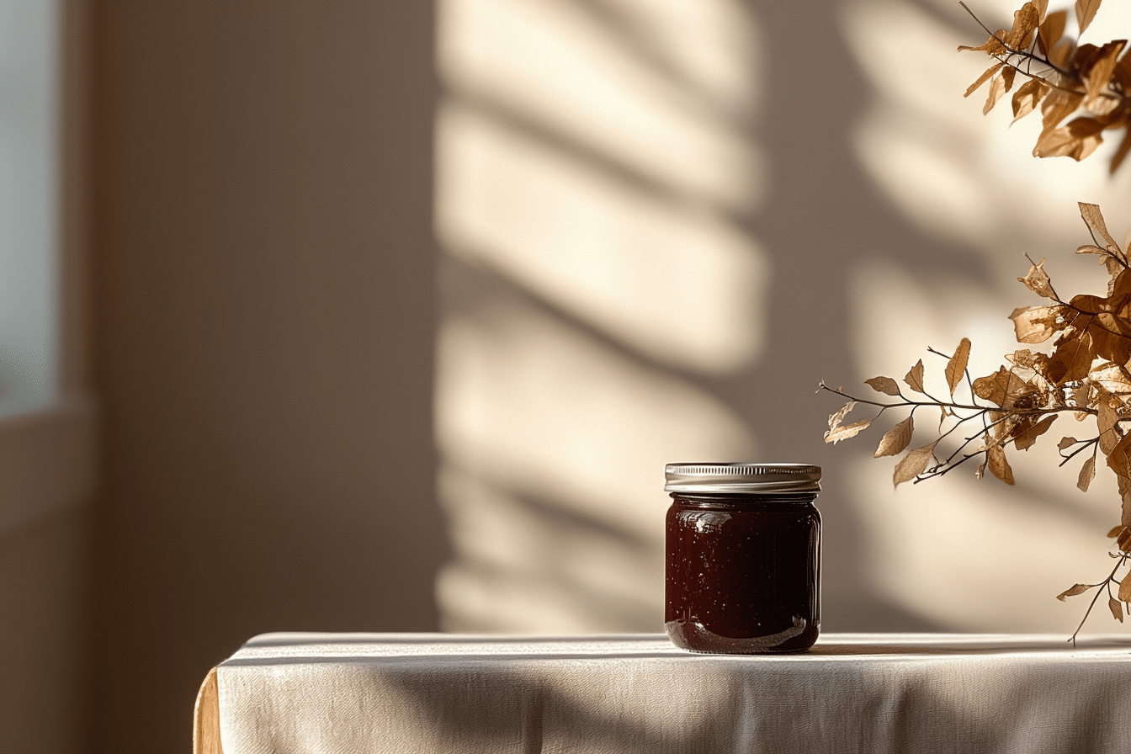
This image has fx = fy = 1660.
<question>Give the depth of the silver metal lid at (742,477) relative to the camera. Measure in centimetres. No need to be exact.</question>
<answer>The camera is 83 centimetres from the silver metal lid at (742,477).</answer>
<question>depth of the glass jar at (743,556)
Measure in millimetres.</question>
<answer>835 millimetres from the camera.</answer>
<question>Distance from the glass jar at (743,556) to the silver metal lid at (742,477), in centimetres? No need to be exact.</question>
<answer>~4 centimetres</answer>
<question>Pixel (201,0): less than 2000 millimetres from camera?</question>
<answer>Yes</answer>
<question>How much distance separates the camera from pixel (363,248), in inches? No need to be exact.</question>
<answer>I'd estimate 42 inches.</answer>
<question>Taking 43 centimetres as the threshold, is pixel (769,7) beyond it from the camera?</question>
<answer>Yes</answer>
